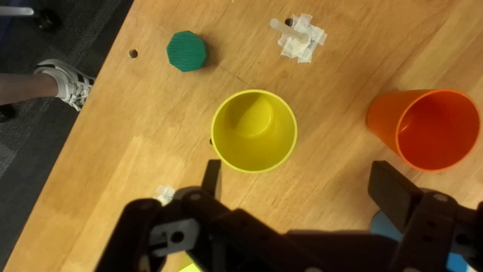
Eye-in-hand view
**Question:** To slide the green block at (x=186, y=49) toward the orange cup at (x=423, y=121), which way should I push it, left or right, from the camera's view?
**Answer:** Right

**Question:** Turning the picture a quarter turn counterclockwise, is the orange cup at (x=423, y=121) then above or below the yellow cup at (x=254, y=125)?
**Answer:** Above

